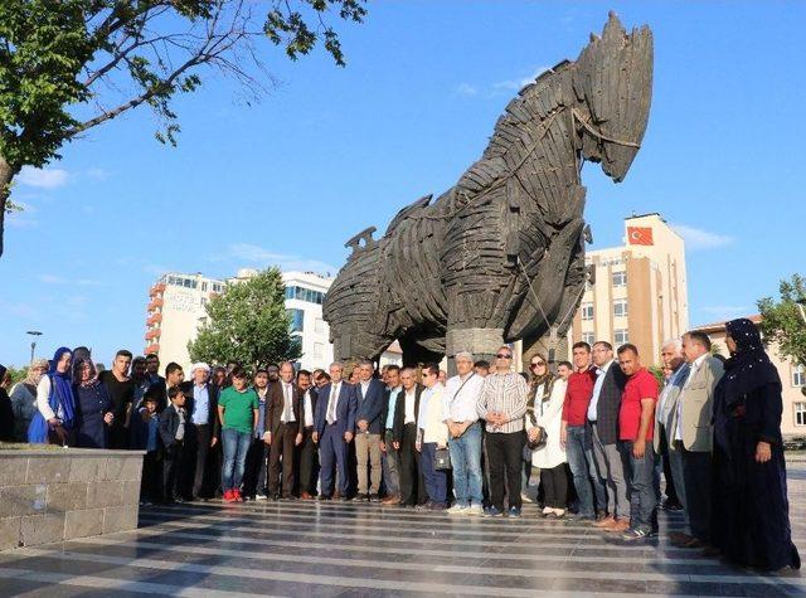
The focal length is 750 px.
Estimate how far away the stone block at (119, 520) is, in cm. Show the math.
Endpoints: (105, 519), (138, 519)
Actual size ≈ 31.5 cm
Size in the image = 138 - 105 = 33 px
Distance from the camera = focal length * actual size / size in the image = 750 * 31.5 / 33 = 715.9 cm
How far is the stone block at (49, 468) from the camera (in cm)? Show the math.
Endpoints: (26, 469), (68, 469)
Actual size ≈ 35.4 cm
Size in the image = 68 - 26 = 42 px
Distance from the camera = focal length * actual size / size in the image = 750 * 35.4 / 42 = 632.1 cm
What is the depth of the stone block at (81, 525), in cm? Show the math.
Endpoints: (65, 521), (103, 521)
Actual size ≈ 33.6 cm
Size in the image = 103 - 65 = 38 px
Distance from the camera = focal length * actual size / size in the image = 750 * 33.6 / 38 = 663.2 cm
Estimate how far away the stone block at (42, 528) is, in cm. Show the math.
Endpoints: (20, 531), (64, 531)
Actual size ≈ 36.8 cm
Size in the image = 64 - 20 = 44 px
Distance from the camera = focal length * actual size / size in the image = 750 * 36.8 / 44 = 627.3 cm
